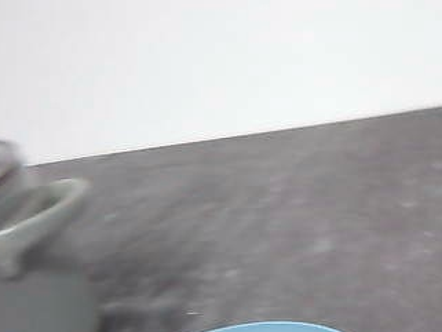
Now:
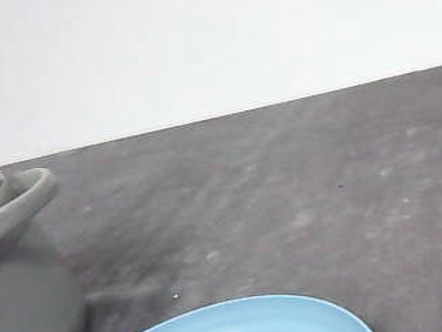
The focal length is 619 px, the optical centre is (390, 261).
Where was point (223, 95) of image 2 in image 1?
[254, 115]
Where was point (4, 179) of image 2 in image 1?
[38, 188]
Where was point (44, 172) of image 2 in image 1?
[79, 185]
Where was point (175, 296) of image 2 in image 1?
[192, 314]
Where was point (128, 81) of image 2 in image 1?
[163, 95]
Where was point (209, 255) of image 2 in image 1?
[229, 274]
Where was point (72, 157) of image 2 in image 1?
[101, 164]
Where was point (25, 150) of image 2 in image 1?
[56, 154]
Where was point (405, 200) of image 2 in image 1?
[427, 234]
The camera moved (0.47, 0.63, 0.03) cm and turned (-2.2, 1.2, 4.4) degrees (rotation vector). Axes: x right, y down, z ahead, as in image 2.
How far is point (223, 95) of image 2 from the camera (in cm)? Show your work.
Same point in image 1: (254, 115)
Lens distortion: small
With the camera's turn undone = (254, 115) rotated by (2.2, -1.2, -4.4) degrees = (227, 100)
Shift in y = 100 - 95 = 5 px, too small to triangulate
Depth by eye: about 80.6 cm
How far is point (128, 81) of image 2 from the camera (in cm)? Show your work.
Same point in image 1: (163, 95)
Lens distortion: small
With the camera's turn undone = (163, 95) rotated by (2.2, -1.2, -4.4) degrees = (132, 87)
Shift in y = 87 - 81 = 6 px, too small to triangulate
Depth by eye: about 80.5 cm
